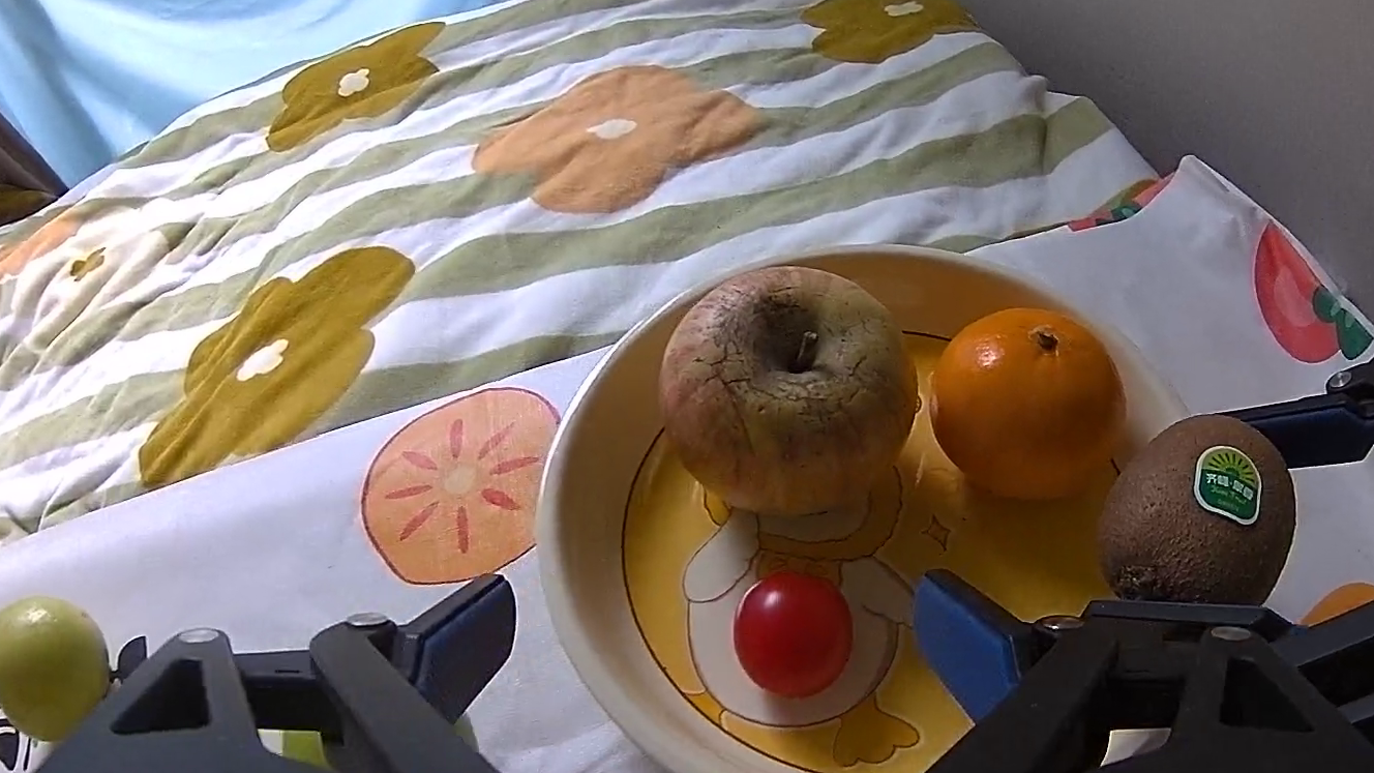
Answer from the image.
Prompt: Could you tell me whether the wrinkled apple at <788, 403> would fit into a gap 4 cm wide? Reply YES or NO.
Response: NO

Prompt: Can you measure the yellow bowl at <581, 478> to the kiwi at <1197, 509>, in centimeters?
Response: Best guess: 16.8 cm.

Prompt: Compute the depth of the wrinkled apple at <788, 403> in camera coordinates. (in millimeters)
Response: It's about 195 mm away.

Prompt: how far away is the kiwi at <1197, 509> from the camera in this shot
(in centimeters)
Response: 14.6 cm, roughly.

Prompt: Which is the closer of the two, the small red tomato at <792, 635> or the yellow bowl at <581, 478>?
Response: The small red tomato, I think.

